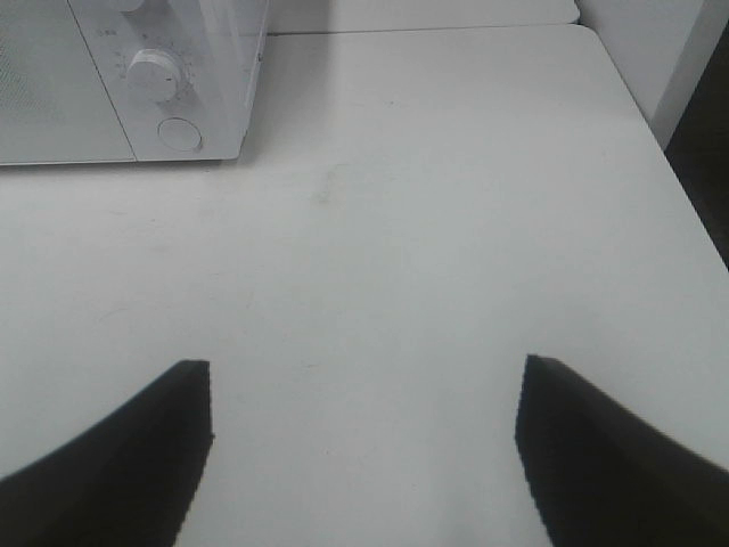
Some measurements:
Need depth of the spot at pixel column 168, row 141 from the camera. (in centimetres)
50.0
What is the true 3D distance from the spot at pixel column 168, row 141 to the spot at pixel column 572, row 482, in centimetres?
47.3
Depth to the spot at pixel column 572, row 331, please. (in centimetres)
41.1
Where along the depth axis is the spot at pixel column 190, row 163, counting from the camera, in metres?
0.540
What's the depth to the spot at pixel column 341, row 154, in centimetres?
54.3
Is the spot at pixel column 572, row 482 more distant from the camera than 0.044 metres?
Yes
